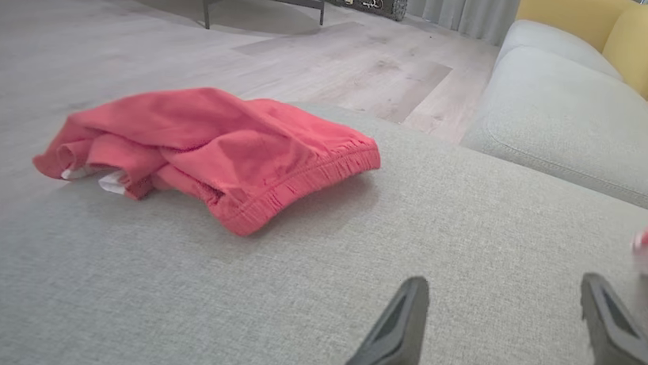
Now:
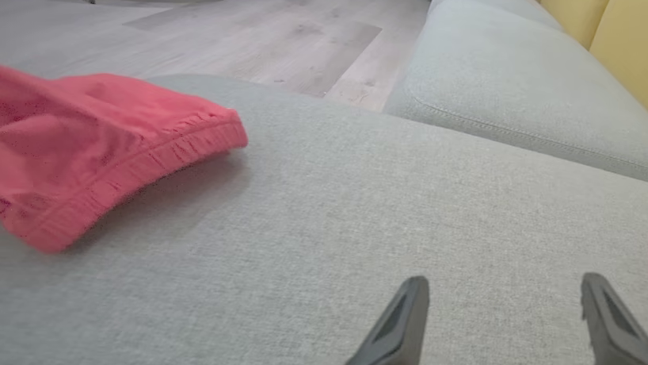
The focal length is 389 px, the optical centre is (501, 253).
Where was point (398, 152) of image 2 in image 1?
[489, 184]
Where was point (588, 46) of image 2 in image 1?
[647, 97]
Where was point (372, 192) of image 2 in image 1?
[472, 215]
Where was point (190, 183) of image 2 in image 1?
[334, 194]
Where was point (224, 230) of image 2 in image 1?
[363, 233]
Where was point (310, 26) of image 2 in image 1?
[390, 62]
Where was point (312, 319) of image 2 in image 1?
[433, 310]
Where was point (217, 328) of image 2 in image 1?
[364, 307]
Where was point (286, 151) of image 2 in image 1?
[402, 174]
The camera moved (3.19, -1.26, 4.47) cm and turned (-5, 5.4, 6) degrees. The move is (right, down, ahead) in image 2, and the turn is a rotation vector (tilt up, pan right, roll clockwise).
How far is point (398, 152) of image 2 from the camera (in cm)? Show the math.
Same point in image 1: (489, 184)
Lens distortion: small
Corrected for the turn = (489, 184) rotated by (5, -5.4, -6) degrees = (442, 151)
Shift in x = 442 - 398 = 44 px
Pixels from centre = 442 - 501 = -59 px
Depth = (focal length * move right - pixels from centre * move ahead) / shift = (389 * 3.19 - (-59) * 4.47) / 44 = (1240.91 - (-263.73)) / 44 = 1504.64 / 44 = 34.2 cm
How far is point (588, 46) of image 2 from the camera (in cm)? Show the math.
Same point in image 1: (647, 97)
Lens distortion: small
Corrected for the turn = (647, 97) rotated by (5, -5.4, -6) degrees = (593, 48)
Shift in x = 593 - 588 = 5 px, too small to triangulate
Depth by eye ~ 152.2 cm
